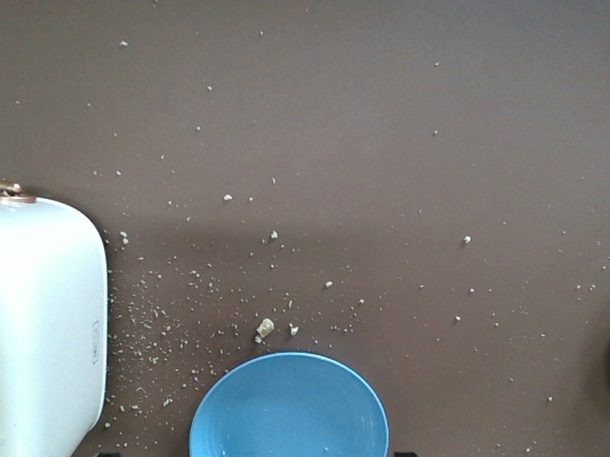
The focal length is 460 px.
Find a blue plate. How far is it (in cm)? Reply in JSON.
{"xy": [290, 435], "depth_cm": 47.0}
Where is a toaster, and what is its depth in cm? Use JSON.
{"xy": [6, 289], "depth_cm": 26.5}
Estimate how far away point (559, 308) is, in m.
0.464
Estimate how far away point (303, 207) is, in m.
0.422
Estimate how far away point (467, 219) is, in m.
0.435
